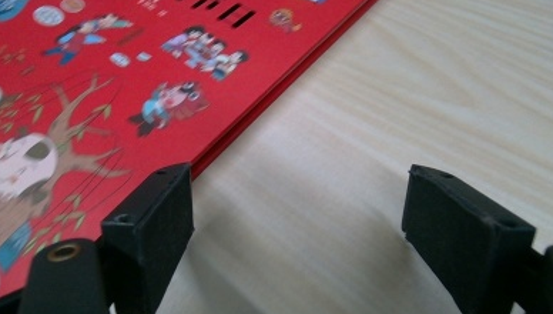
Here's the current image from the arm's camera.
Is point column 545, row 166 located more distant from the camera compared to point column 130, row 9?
No.
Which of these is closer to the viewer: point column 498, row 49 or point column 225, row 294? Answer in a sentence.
Point column 225, row 294 is closer to the camera.
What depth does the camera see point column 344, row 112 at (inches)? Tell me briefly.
Somewhere near 5.2 inches.
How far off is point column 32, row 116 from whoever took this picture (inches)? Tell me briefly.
4.5 inches or so.
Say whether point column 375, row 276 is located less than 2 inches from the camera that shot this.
No.
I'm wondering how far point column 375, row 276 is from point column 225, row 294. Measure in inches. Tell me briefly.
Somewhere around 1.9 inches.
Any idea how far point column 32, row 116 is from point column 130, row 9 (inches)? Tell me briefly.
About 2.7 inches apart.
